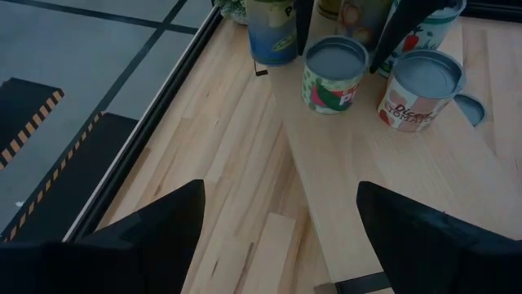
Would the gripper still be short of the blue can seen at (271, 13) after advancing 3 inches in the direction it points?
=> yes
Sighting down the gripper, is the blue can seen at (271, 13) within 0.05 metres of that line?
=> no
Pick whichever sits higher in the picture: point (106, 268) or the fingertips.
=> the fingertips
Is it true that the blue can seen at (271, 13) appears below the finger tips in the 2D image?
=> no
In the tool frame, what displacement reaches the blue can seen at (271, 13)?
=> left by 0.1 inches, then up by 3.8 inches, then forward by 8.4 inches
